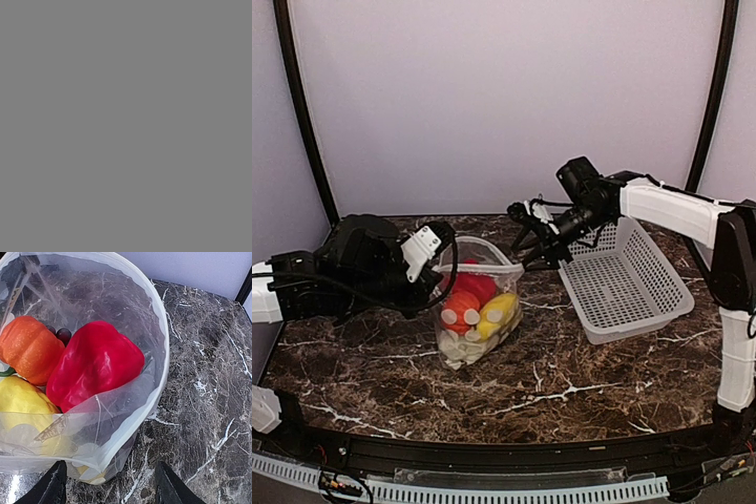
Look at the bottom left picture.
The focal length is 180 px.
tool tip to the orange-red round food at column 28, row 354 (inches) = 4.5
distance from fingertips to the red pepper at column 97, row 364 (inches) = 3.0
